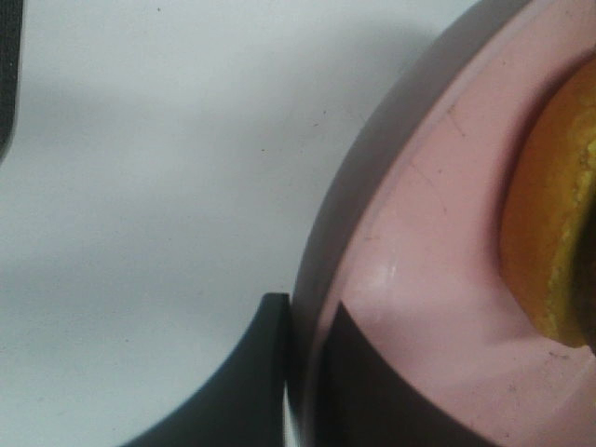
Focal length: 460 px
Query: I need the actual distance from the spot at <565, 395> to the spot at <168, 122>, not the on-screen one.
Result: They're about 186 millimetres apart.
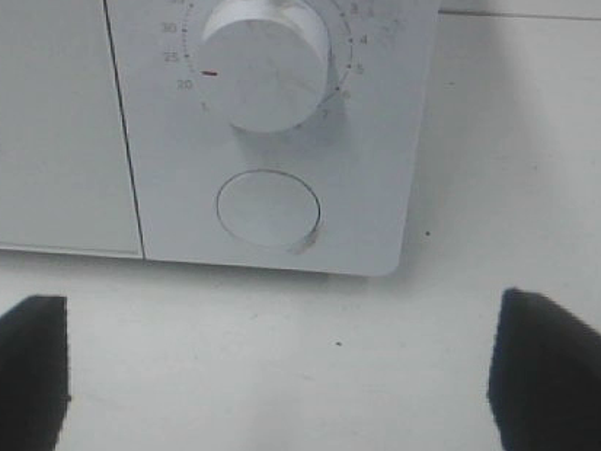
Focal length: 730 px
Query: I need the actual distance from the spot at <214, 101> to the spot at <175, 108>, not the on-screen one.
Result: They're about 27 millimetres apart.
